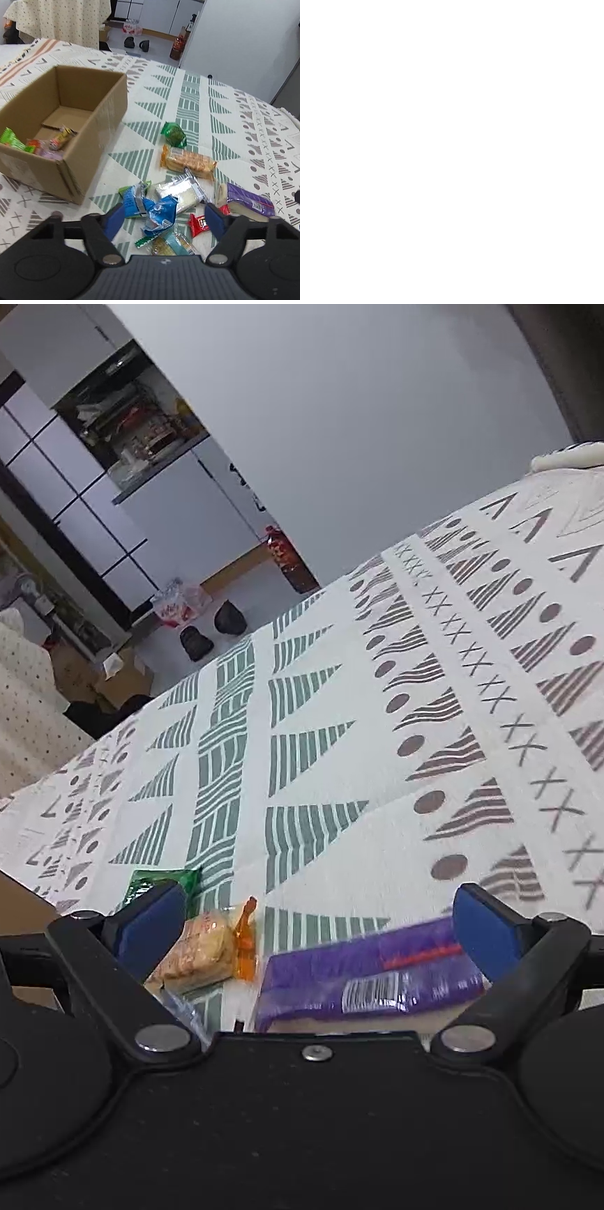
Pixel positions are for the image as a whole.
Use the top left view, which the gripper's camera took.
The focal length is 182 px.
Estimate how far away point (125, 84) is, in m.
0.269
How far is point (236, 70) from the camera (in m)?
1.337
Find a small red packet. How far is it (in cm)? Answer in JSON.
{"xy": [199, 224], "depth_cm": 23.8}
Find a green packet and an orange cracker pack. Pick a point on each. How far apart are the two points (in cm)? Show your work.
Green packet: at (174, 134), depth ≈ 31.9 cm
Orange cracker pack: at (187, 162), depth ≈ 28.9 cm
Difference in the image plane ≈ 5.4 cm
Depth difference = 31.9 − 28.9 = 3.0 cm
Distance = √(difference in the image plane² + depth difference²) = √(5.4² + 3.0²) = 6.2 cm
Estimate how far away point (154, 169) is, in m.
0.294
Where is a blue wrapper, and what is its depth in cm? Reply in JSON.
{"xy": [153, 207], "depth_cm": 21.1}
